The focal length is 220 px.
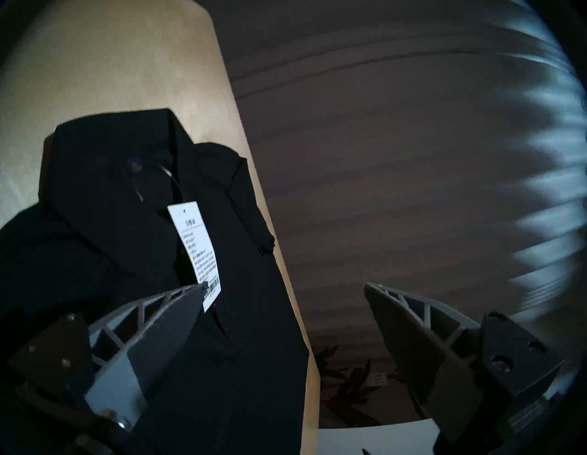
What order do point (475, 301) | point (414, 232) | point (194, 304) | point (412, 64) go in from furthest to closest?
point (475, 301) > point (414, 232) > point (412, 64) > point (194, 304)

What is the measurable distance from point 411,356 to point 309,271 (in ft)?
3.947

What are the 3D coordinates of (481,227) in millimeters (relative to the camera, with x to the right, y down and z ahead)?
(1008, 6, 1041)

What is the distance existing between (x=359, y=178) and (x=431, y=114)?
0.414 m

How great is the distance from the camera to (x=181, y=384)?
7.24 inches

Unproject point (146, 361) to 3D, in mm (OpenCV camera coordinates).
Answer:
(-48, 46, 67)

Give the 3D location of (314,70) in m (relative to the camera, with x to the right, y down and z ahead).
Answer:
(0.099, -0.628, 0.844)

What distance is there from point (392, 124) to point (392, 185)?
0.274m

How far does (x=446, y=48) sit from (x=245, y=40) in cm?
83.2

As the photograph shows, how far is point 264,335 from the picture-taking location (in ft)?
1.270

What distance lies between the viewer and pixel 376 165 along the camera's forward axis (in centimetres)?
98.6

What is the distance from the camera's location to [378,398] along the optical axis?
125.3 centimetres

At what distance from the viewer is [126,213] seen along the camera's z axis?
0.151 m

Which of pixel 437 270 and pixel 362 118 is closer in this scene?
pixel 362 118

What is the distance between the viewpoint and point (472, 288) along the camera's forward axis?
1.194 metres

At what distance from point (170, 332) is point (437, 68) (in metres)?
1.181

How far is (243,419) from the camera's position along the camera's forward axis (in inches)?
10.43

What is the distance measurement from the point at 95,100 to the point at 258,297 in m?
0.351

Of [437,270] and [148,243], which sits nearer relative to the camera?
[148,243]

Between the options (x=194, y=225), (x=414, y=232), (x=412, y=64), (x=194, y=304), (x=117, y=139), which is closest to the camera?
(x=194, y=304)

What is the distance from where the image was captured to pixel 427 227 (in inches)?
42.04

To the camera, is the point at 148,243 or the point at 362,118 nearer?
the point at 148,243

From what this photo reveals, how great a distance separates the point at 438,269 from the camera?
1.156 meters
